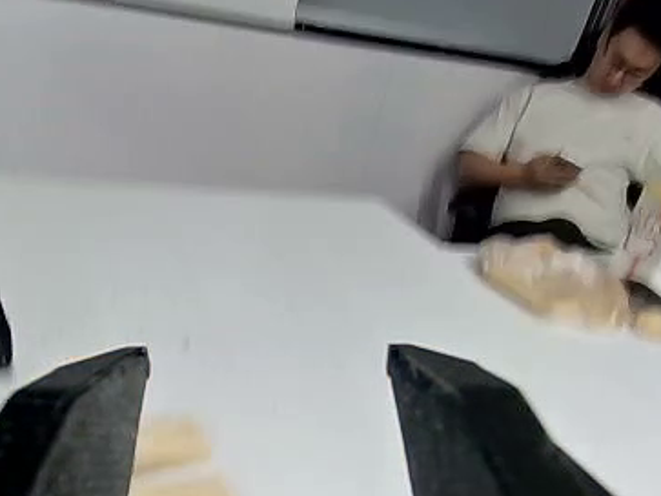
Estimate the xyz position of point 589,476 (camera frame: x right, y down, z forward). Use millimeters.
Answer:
(29, 26, 62)

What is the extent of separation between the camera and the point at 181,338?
0.479 metres

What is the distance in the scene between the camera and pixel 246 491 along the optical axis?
335 millimetres

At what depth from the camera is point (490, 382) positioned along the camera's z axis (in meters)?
0.078

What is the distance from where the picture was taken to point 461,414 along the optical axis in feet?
0.232

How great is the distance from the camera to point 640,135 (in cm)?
136.2

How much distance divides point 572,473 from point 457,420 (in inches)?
0.57

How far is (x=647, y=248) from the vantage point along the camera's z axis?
2.486 feet

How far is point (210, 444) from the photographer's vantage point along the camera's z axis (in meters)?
0.367

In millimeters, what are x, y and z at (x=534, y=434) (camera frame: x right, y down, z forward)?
(25, 23, 67)

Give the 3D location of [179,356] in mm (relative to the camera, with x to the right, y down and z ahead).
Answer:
(-128, 91, 452)

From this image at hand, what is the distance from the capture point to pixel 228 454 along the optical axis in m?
0.361

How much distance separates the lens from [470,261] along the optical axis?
2.523ft
